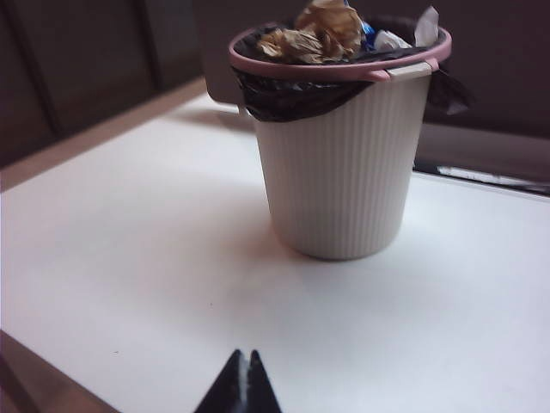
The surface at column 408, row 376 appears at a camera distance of 37.2 centimetres.
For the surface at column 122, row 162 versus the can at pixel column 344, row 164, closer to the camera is the can at pixel column 344, row 164.
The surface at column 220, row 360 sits 40.2 centimetres from the camera.
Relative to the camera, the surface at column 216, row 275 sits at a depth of 50.9 centimetres.
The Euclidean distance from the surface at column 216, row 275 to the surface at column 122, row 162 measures 44.0 centimetres.
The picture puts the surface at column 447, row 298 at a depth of 44.8 centimetres.
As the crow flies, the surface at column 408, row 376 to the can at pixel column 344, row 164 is 21.8 centimetres.
